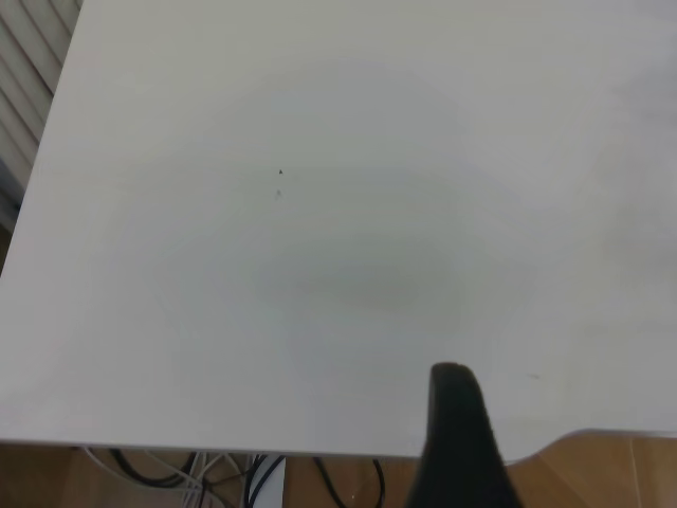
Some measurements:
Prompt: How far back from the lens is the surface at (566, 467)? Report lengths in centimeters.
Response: About 124.6 centimeters

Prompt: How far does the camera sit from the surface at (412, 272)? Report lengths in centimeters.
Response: About 52.7 centimeters

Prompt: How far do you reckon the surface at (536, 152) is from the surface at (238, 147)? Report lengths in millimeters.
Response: About 263 millimeters

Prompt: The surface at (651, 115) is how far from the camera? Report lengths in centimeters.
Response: About 58.1 centimeters

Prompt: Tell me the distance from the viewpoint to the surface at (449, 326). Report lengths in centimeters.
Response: About 50.8 centimeters

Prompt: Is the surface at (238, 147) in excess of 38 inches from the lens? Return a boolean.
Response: False

